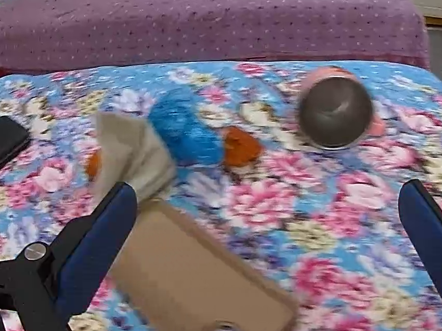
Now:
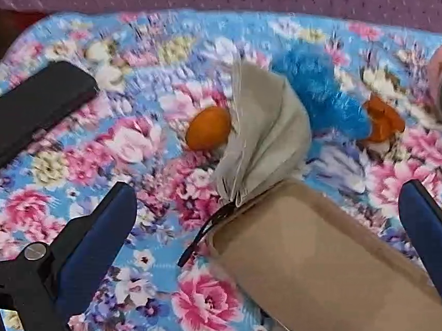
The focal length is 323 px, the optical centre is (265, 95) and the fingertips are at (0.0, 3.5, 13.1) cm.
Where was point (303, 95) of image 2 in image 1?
[162, 132]
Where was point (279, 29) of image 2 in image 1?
[175, 76]
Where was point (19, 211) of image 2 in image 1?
out of view
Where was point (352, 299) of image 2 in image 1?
[193, 289]
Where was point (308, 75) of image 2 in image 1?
[164, 116]
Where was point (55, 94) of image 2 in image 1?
out of view
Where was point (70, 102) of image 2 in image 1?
[11, 149]
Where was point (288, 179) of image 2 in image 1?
[154, 198]
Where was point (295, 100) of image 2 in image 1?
[155, 137]
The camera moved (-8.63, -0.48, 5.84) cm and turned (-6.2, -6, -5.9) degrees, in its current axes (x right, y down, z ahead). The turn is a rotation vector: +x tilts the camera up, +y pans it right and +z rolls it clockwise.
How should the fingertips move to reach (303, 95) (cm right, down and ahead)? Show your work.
Match in image 1: (162, 132)
Lens distortion: small
With the camera's turn undone = (162, 132) rotated by (6.2, 6, 5.9) degrees = (197, 88)
Shift in x = 197 - 303 = -106 px
Pixels from centre = 197 - 265 = -68 px
Depth = (focal length · move right - pixels from centre · move ahead) / shift = (323 · (-8.63) - (-68) · 5.84) / (-106) = (-2787.49 - (-397.12)) / (-106) = -2390.37 / (-106) = 22.6 cm
Right of the camera = (x - centre x) · depth / focal length = (303 - 265) · 22.6 / 323 = 2.7 cm
Down from the camera = (y - centre y) · depth / focal length = (95 - 95) · 22.6 / 323 = 0.0 cm
From the fingertips = (right, down, depth) - fingertips = (2.7, 0.0, 22.6) - (0.0, 3.5, 13.1) = (2.7, -3.5, 9.5) cm
Between the fingers? no
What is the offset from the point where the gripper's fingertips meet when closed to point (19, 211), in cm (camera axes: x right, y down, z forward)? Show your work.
Match in image 1: out of view, so can't triangulate
Depth ≈ 16.2 cm
Right of the camera ≈ -16.9 cm
Down from the camera ≈ 8.0 cm
From the fingertips = (right, down, depth) - fingertips = (-16.9, 8.0, 16.2) - (0.0, 3.5, 13.1) = (-16.9, 4.5, 3.1) cm
Between the fingers? no
